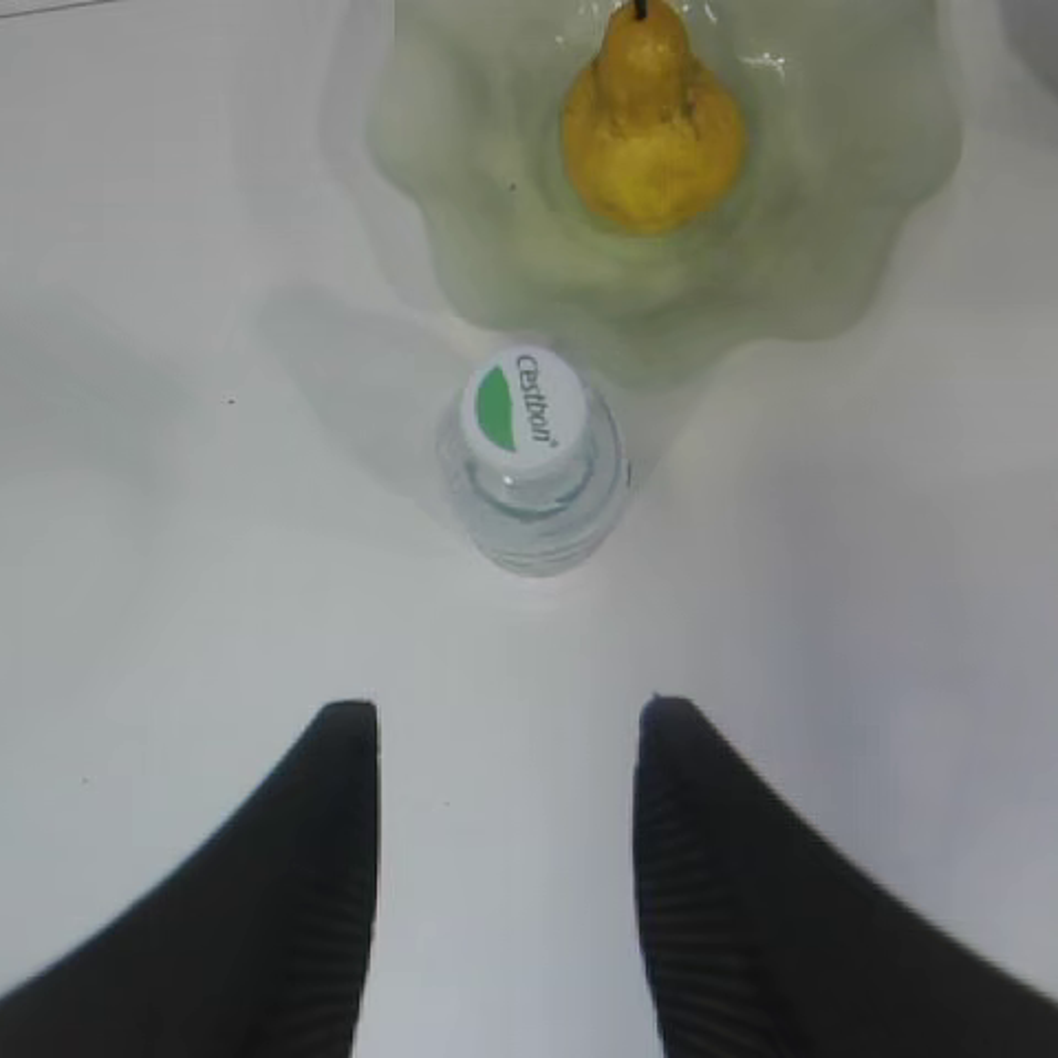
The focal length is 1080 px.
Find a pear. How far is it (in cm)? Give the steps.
Location: (653, 144)
Opposite edges: (596, 55), (698, 212)
Apparent span = sqrt((698 - 596)**2 + (212 - 55)**2) = 187 px
Actual span ~ 6.9 cm
Distance from the camera = focal length * actual span / apparent span = 1080 * 6.9 / 187 = 39.9 cm
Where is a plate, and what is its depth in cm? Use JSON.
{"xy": [441, 199], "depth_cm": 42.9}
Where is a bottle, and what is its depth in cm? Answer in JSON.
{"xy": [530, 452], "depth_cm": 26.1}
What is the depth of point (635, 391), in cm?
44.2
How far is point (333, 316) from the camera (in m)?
0.456
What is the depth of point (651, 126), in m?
0.393
